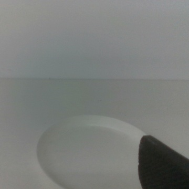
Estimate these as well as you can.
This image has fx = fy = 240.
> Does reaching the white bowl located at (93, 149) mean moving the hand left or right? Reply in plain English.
From the hand's current position, the white bowl located at (93, 149) is to the right.
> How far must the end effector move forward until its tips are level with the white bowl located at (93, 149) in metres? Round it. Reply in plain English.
Ignoring sideways offset, the white bowl located at (93, 149) is ahead of the fingertips along the tool axis by 0.22 metres.
